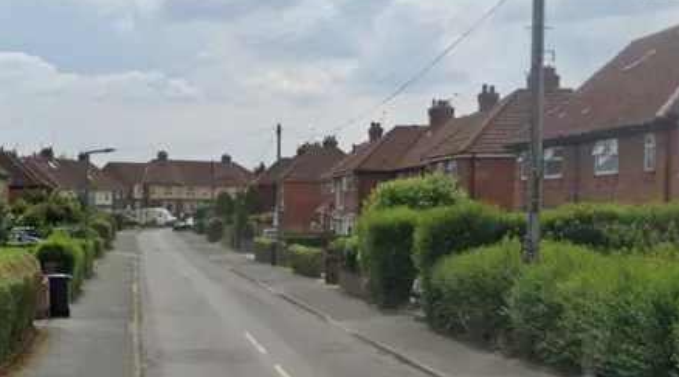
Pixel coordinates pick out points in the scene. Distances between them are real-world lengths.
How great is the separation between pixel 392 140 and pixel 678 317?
54.1 metres

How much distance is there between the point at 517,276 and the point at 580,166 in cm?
1491

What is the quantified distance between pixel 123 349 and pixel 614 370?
32.2 ft

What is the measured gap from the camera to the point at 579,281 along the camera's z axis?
16.2 metres

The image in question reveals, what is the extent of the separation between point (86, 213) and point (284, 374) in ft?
135

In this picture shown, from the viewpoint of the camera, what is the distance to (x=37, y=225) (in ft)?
173

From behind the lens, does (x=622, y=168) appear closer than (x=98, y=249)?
Yes

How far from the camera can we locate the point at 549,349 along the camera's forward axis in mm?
17548

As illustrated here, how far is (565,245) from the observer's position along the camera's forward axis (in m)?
20.3

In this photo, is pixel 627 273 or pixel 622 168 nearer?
pixel 627 273

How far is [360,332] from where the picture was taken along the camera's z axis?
24757mm

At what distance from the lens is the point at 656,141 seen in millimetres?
28239

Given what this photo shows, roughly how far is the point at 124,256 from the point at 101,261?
245 inches

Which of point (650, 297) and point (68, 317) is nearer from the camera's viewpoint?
point (650, 297)

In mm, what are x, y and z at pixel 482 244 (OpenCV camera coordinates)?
(3278, 1274, 24795)

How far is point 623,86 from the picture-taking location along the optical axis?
33649 mm

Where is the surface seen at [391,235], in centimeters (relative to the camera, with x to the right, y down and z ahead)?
(139, 125, 2905)

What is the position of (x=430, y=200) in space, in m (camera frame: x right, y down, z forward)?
(2.79, 0.38, 33.23)

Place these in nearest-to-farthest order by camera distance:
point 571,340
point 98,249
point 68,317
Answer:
point 571,340 < point 68,317 < point 98,249

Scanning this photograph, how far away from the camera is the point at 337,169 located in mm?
71922

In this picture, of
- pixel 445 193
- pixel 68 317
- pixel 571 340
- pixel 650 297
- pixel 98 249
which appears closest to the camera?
pixel 650 297

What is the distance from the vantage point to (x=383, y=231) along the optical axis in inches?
1146

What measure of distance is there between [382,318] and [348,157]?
156ft
